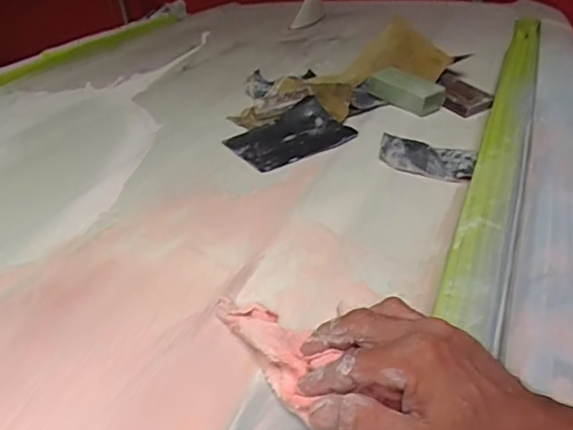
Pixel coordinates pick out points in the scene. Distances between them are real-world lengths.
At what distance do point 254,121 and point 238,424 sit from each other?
18.65 inches

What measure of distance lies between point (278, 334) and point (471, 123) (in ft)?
1.668

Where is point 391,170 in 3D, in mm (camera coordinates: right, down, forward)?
(120, -51, 588)

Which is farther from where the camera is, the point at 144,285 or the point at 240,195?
the point at 240,195

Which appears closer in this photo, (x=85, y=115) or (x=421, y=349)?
(x=421, y=349)

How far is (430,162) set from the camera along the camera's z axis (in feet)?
1.979

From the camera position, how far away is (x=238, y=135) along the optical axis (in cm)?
69.7

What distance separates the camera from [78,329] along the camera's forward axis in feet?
1.363

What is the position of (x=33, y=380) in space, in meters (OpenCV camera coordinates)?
(-0.183, 0.121, 0.375)

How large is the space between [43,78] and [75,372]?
30.95 inches

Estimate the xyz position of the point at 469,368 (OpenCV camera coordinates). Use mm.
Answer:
(101, 85, 284)

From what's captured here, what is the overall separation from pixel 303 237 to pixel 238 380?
0.166 meters

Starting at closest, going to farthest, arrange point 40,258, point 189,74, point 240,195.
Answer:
point 40,258
point 240,195
point 189,74

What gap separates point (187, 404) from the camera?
347 mm

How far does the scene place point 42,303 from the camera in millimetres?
440

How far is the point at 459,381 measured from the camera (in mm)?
277

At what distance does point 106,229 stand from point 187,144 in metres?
0.206

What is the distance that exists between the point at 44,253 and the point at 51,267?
26 millimetres

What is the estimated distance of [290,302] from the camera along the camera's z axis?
0.416 meters

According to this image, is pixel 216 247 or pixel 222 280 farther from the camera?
pixel 216 247

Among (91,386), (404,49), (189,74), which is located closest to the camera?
(91,386)

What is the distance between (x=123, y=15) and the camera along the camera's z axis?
260.1 centimetres

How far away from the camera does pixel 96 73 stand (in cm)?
100.2
